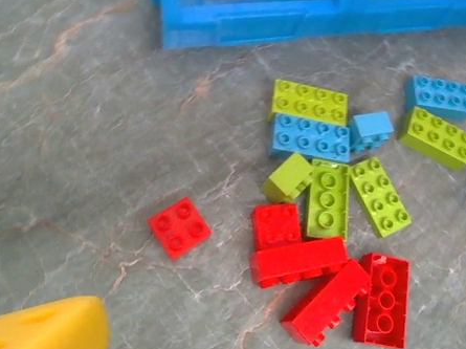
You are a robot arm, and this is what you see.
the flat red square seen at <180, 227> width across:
3.2 cm
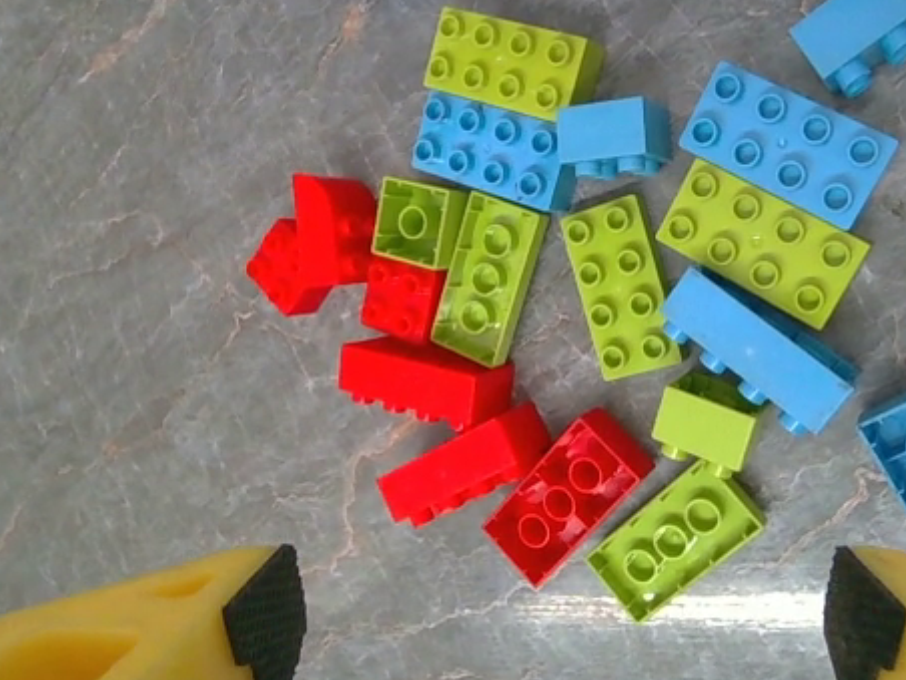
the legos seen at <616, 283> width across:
3.3 cm
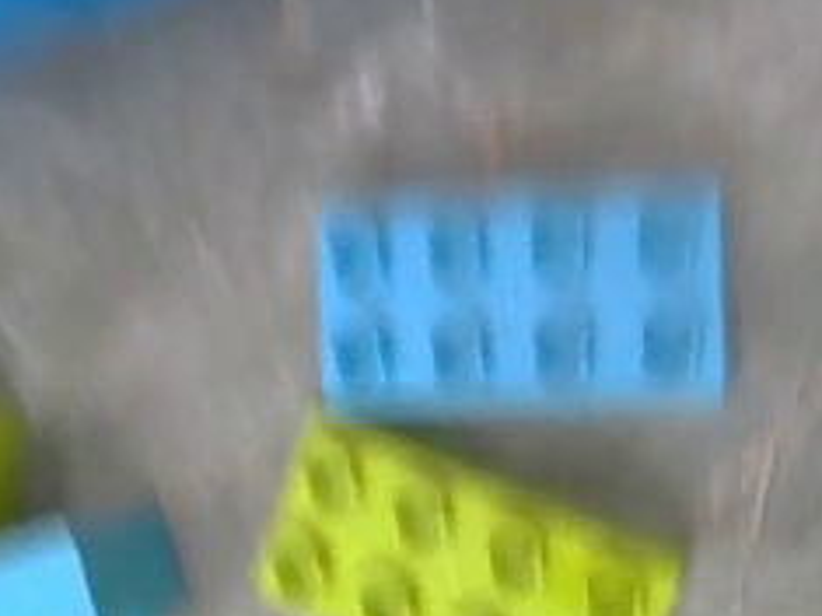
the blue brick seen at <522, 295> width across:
3.4 cm
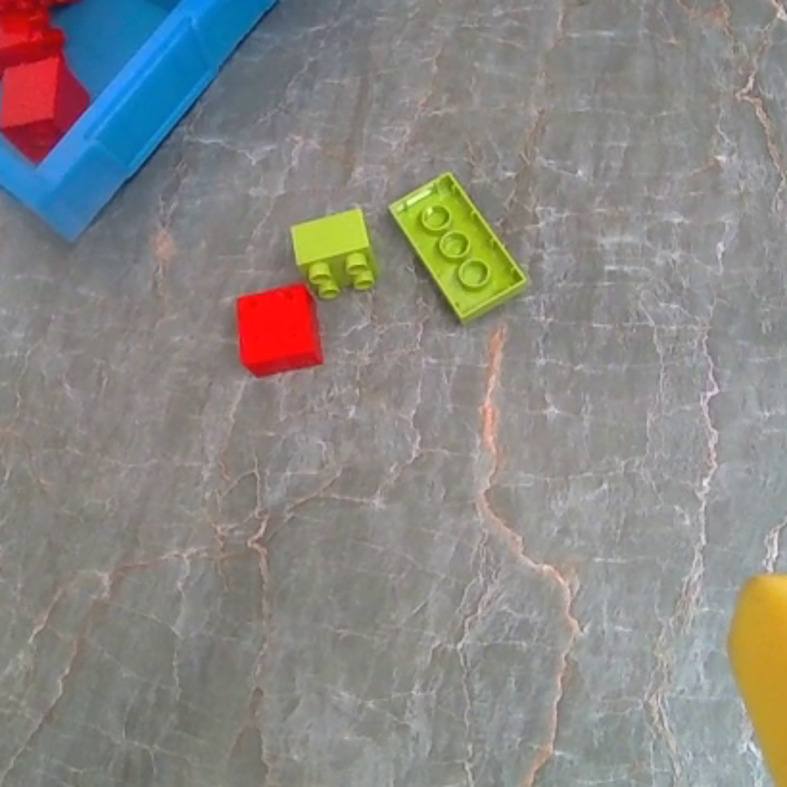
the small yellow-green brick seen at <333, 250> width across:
3.0 cm
